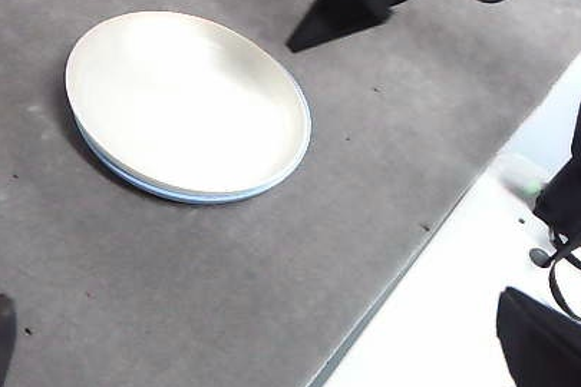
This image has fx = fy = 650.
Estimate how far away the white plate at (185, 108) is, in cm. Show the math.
Real span ≈ 20.3 cm
Edge pixels: (72, 51), (297, 164)
Span in pixels = √((297 − 72)² + (164 − 51)²) = 252 px
Depth = focal length × real span ÷ span in pixels = 650 × 20.3 ÷ 252 = 52.4 cm
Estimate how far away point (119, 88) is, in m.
0.539
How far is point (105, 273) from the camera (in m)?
0.448
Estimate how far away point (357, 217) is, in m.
0.537
